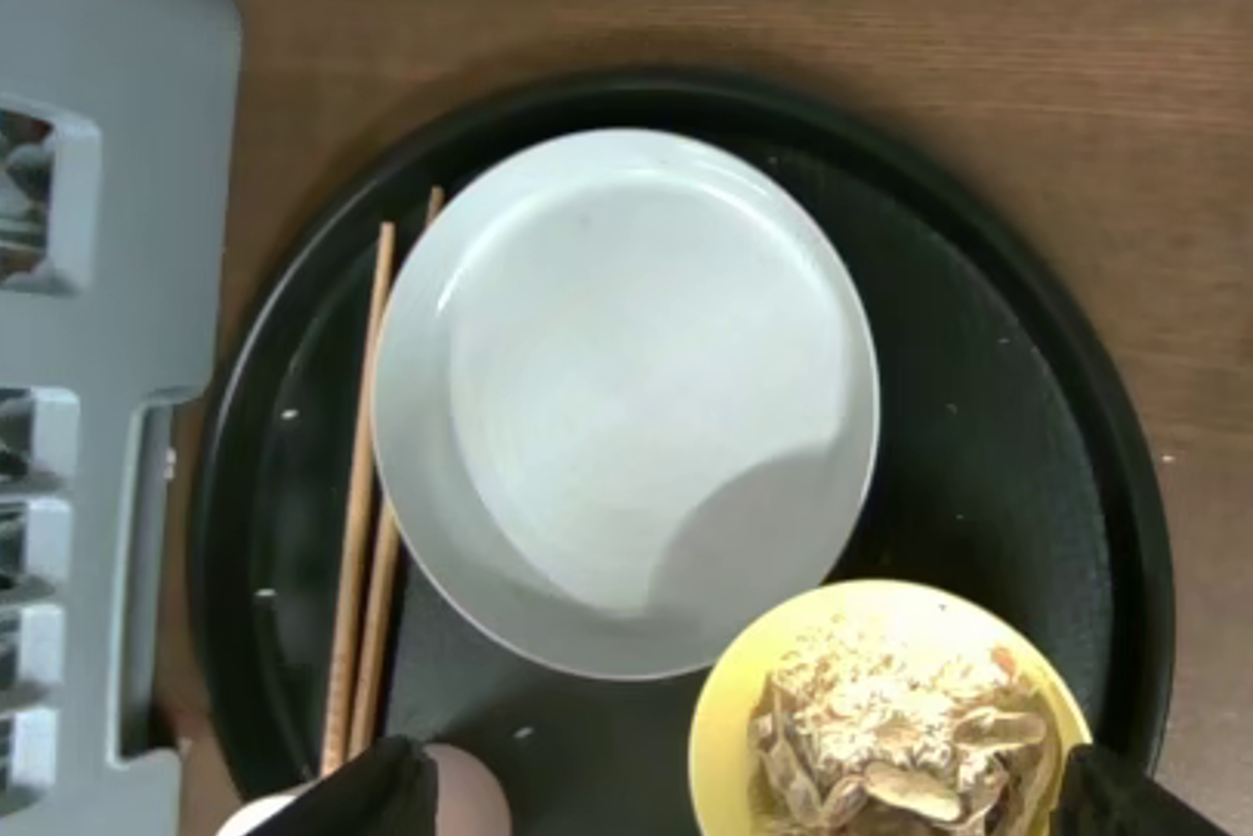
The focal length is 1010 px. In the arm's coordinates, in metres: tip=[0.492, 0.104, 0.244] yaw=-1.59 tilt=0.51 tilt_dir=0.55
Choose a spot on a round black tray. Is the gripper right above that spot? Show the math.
Round black tray: at (1010, 510)
Where the gripper would land: (955, 532)
Gap right in the image: about 0.017 m
Gap up in the image: about 0.008 m
Image right, in the arm's axes = (cos(yaw), sin(yaw)) = (cos(-1.59), sin(-1.59)) = (-0.019, -1.000)
Image up, in the arm's axes = (-sin(yaw), cos(yaw)) = (1.000, -0.019)
Move = gap right * image right + gap up * image up = 0.017 * (-0.019, -1.000) + 0.008 * (1.000, -0.019) = (0.008, -0.017) m
New position = tip + move = (0.492, 0.104) + (0.008, -0.017) = (0.500, 0.087) m
Length of the move = sqrt(0.008^2 + (-0.017)^2) = 0.019 m
Lined up (within 0.02 m)? 0.019 < 0.02, so yes
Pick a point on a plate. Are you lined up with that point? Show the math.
Plate: at (628, 377)
Where the gripper would land: (955, 532)
Gap right in the image: about -0.115 m
Gap up in the image: about 0.052 m
Image right, in the arm's axes = (cos(yaw), sin(yaw)) = (cos(-1.59), sin(-1.59)) = (-0.019, -1.000)
Image up, in the arm's axes = (-sin(yaw), cos(yaw)) = (1.000, -0.019)
Move = gap right * image right + gap up * image up = -0.115 * (-0.019, -1.000) + 0.052 * (1.000, -0.019) = (0.054, 0.114) m
New position = tip + move = (0.492, 0.104) + (0.054, 0.114) = (0.546, 0.218) m
Length of the move = sqrt(0.054^2 + 0.114^2) = 0.126 m
Lined up (within 0.02 m)? 0.126 >= 0.02, so no
